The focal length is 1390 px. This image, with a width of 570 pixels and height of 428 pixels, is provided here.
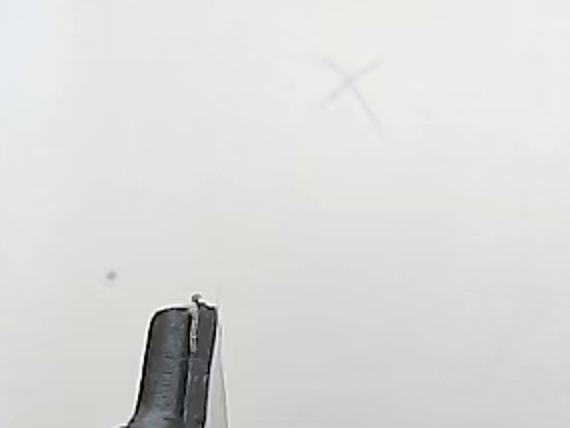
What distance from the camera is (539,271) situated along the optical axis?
225mm

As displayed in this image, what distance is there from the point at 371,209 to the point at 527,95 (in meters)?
0.034

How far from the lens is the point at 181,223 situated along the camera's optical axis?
226 millimetres

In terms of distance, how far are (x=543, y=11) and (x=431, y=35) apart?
0.068 ft

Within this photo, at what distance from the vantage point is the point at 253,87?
0.234m

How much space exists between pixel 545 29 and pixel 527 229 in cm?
3.7

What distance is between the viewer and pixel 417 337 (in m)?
0.221

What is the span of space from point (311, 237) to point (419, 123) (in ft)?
0.089

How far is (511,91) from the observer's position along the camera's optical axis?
0.234 m

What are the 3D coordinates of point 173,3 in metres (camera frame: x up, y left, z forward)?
(0.037, 0.020, 0.239)

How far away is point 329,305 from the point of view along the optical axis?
0.731 feet

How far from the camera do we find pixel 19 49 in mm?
237

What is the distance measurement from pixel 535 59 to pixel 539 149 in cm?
1.7

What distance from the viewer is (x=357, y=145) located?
0.231 m

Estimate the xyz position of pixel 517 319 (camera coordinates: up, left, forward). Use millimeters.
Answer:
(-17, -38, 222)

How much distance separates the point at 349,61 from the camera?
23.6 cm

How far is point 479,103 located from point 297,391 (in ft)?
0.192

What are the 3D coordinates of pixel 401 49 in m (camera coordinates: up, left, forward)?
(0.028, -0.020, 0.237)
